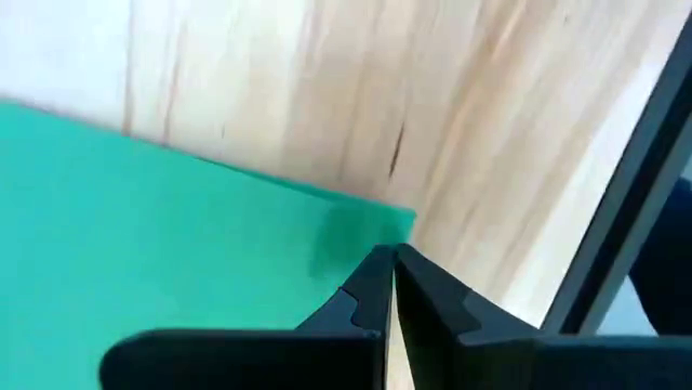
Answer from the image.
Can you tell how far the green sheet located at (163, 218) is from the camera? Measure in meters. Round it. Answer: Maybe 0.11 m.
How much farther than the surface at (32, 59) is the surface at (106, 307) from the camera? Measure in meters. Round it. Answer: Roughly 0.02 m.
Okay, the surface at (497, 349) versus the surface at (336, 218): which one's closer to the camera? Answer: The surface at (497, 349) sits closer.
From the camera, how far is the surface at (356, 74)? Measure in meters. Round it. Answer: About 0.10 m from the camera.
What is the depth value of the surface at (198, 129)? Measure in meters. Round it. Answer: 0.11 m from the camera.
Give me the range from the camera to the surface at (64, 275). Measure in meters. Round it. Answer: Close to 0.12 m.
